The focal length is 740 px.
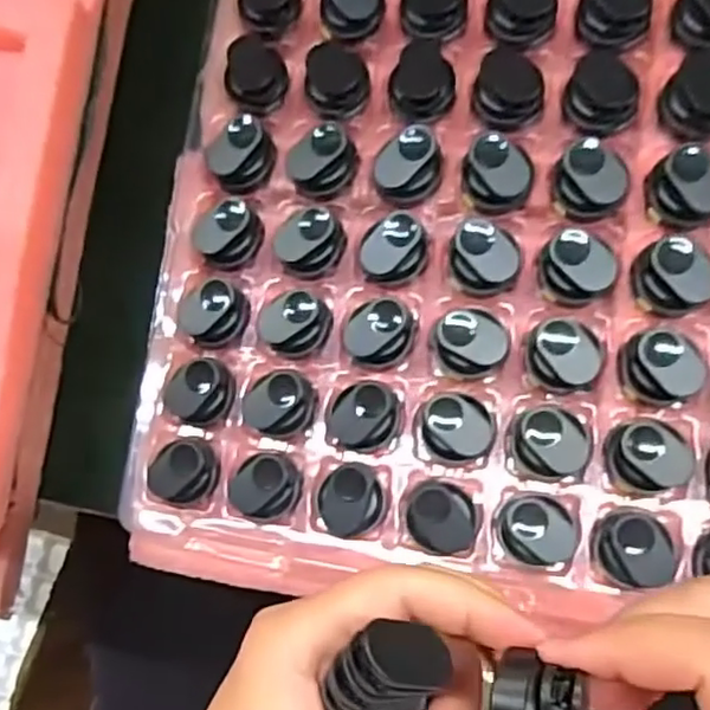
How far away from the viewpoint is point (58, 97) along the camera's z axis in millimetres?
294

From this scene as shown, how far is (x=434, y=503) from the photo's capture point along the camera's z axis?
288 millimetres

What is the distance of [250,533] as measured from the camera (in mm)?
313

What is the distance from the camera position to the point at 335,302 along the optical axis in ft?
1.077

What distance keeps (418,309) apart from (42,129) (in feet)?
0.545

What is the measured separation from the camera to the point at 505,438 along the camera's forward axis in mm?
308

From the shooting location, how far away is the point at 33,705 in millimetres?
569

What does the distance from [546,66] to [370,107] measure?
0.075 m

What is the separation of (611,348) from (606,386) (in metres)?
0.015

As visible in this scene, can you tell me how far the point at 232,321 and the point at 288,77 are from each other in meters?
0.115

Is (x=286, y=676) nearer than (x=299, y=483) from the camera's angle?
Yes

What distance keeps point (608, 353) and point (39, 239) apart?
0.758 ft

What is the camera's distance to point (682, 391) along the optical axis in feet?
0.980

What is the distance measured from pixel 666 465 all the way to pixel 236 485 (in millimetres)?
171

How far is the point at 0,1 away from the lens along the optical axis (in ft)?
1.027

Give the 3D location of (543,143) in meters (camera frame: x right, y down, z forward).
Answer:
(0.076, -0.084, 0.332)

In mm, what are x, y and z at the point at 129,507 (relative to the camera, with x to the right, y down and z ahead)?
(-103, 70, 321)

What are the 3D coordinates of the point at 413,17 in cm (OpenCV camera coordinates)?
(2.3, -14.4, 35.2)

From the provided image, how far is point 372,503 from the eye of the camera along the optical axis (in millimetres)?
304
